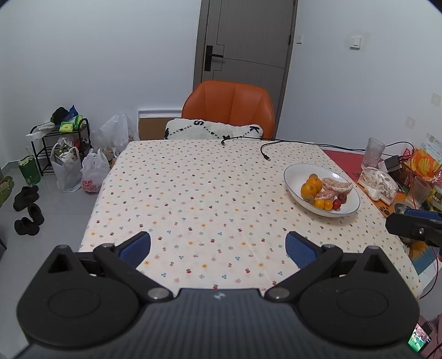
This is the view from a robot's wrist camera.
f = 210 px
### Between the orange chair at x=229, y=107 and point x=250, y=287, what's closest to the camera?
Point x=250, y=287 is nearer the lens.

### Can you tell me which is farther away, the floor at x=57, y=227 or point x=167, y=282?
Farther: the floor at x=57, y=227

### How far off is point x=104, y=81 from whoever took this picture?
Point x=104, y=81 sits about 56.1 inches away.

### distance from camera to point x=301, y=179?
The camera is 19.9 inches from point x=301, y=179.

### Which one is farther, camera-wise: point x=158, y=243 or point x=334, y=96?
It's point x=334, y=96.

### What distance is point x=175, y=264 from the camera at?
11.4 inches, roughly.

